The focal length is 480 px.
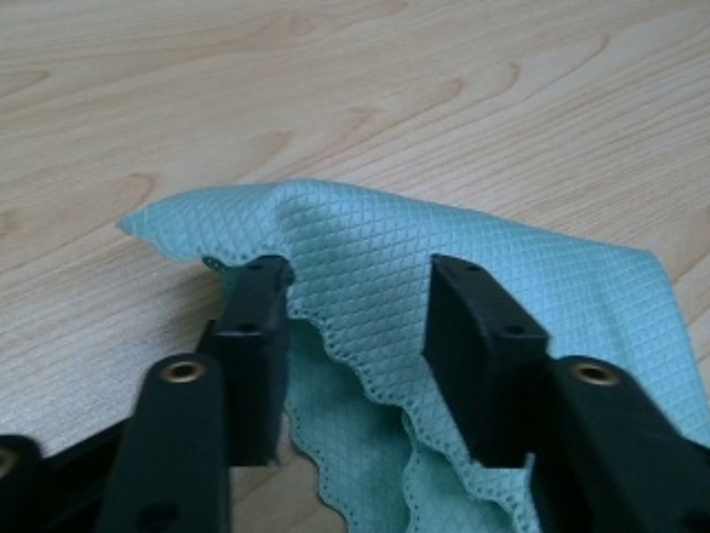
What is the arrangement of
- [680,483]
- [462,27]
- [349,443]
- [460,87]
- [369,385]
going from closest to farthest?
1. [680,483]
2. [369,385]
3. [349,443]
4. [460,87]
5. [462,27]

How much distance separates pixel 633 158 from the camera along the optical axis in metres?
0.204

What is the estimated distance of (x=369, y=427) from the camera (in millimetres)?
124

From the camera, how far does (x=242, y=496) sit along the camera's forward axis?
0.110 meters

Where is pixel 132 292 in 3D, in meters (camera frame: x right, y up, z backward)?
(-0.063, -0.007, -0.130)

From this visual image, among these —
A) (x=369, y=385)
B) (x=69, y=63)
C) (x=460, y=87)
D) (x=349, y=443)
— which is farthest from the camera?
(x=460, y=87)

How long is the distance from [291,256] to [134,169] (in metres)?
0.083

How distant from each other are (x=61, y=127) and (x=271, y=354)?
0.136 metres

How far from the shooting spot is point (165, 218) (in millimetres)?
95

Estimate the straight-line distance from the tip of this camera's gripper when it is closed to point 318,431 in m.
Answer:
0.036

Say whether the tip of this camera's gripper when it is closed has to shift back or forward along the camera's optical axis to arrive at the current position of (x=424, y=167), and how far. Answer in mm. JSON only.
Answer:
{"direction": "forward", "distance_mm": 64}

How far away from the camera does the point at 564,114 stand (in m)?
0.211

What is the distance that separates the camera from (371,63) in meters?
0.205

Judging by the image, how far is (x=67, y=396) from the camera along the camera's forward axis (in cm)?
11.3

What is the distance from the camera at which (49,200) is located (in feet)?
0.459

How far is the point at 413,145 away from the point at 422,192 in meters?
0.023

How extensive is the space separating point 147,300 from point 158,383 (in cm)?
7.5

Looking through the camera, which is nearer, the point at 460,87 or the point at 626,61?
the point at 460,87

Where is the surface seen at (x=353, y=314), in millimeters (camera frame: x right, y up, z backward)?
(-1, -10, -101)

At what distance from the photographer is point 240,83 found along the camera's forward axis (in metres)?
0.184

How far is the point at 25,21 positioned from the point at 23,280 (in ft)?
0.397

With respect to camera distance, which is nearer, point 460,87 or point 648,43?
point 460,87

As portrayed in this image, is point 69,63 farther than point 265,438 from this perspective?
Yes

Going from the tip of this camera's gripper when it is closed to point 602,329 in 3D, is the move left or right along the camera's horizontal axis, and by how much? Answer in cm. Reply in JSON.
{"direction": "right", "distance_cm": 6.1}

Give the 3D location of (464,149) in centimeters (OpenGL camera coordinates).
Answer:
(4.1, 4.4, -18.8)

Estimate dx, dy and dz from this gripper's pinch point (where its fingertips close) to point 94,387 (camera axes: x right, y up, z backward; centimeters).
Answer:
(-6.5, -2.3, -0.1)
